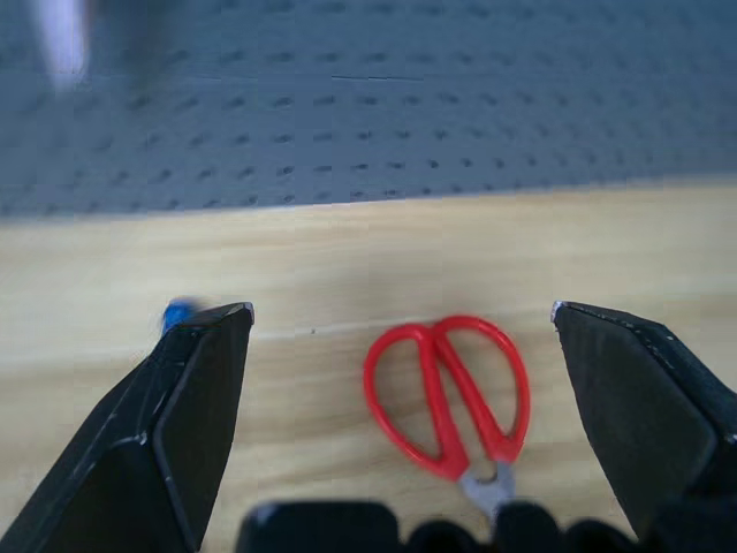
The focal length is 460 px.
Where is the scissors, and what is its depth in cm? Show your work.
Position in the image: (434, 393)
Edge pixels: (382, 335), (522, 448)
Size in pixels = √((522 - 382)² + (448 - 335)²) = 180 px
Physical size ≈ 8.9 cm
Distance from the camera = focal length × physical size / size in pixels = 460 × 8.9 / 180 = 22.7 cm
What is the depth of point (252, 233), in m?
0.281
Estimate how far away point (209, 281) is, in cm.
25.9
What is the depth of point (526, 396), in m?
0.233
